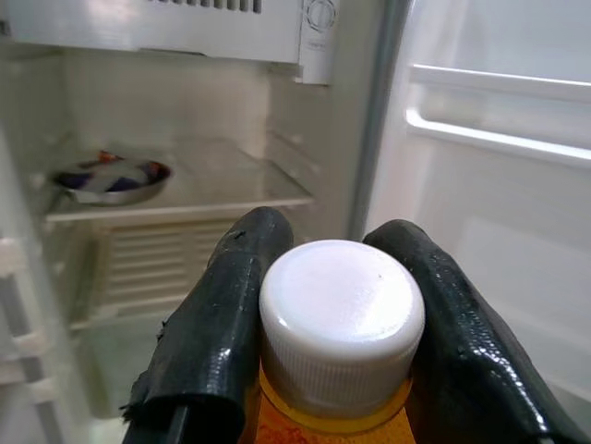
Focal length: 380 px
In this photo, does the spot at [434, 77] lie less than 23 centimetres from the point the shot was taken from? (Y/N) Answer: N
In this photo, does the spot at [30, 376] lie less than 20 centimetres from the point the shot was taken from? (Y/N) Answer: N
In this photo, does the spot at [306, 196] lie less than 29 centimetres from the point the shot was taken from? (Y/N) Answer: N
In this photo, does the spot at [498, 334] lie less than 4.3 centimetres from the point the shot was taken from? (Y/N) Answer: N
In this photo, does the spot at [306, 23] lie less than 20 centimetres from the point the shot was taken from? (Y/N) Answer: N
In this photo, does the spot at [305, 162] lie less than 100 centimetres from the point the shot was taken from? (Y/N) Answer: Y
